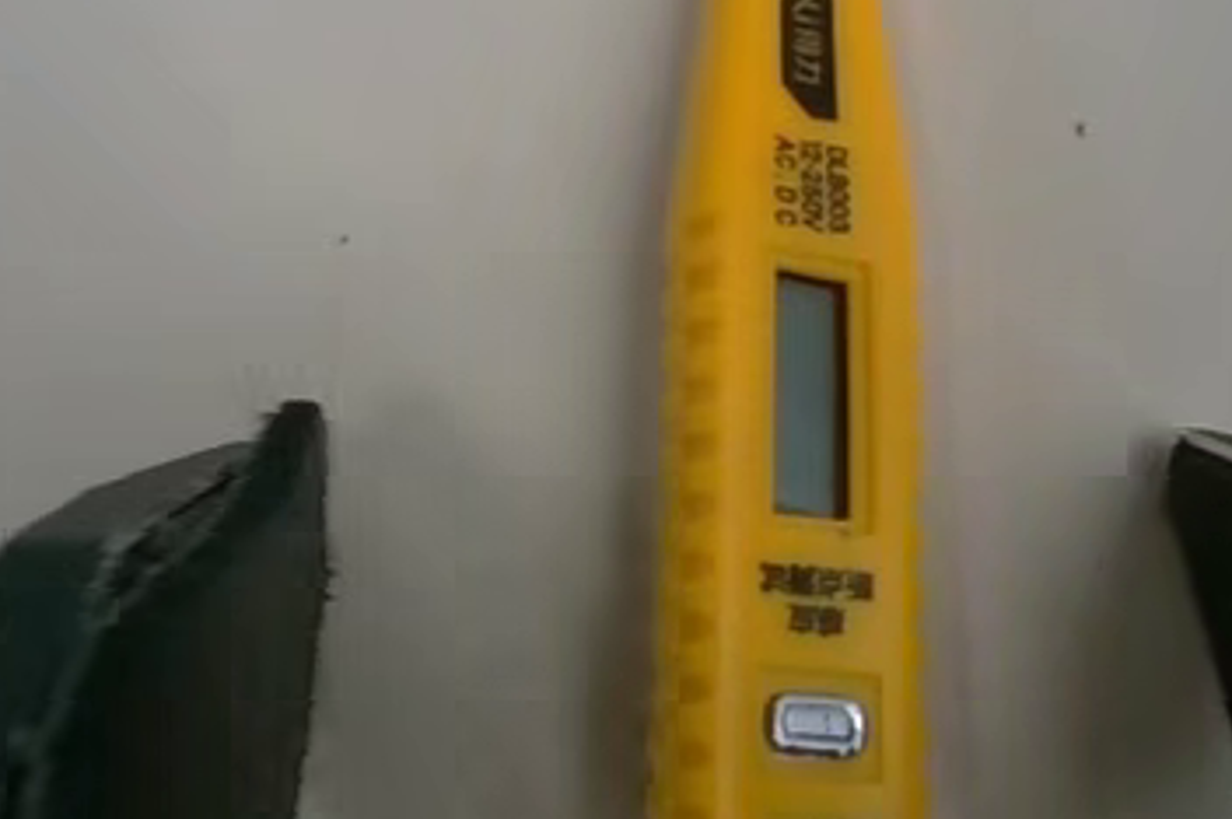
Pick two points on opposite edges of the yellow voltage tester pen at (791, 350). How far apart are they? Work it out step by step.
Real size ≈ 1.8 cm
Opposite edges: (666, 350), (915, 350)
Apparent size = 915 − 666 = 249 px
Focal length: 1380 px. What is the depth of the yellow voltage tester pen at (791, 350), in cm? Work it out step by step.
Depth = focal length × real size / apparent size = 1380 × 1.8 / 249 = 10.0 cm
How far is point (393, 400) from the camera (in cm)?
10.9
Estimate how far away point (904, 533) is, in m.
0.093
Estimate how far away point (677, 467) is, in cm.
9.3
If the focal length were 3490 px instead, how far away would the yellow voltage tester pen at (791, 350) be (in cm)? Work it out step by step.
Depth = focal length × real size / apparent size = 3490 × 1.8 / 249 = 25.2 cm
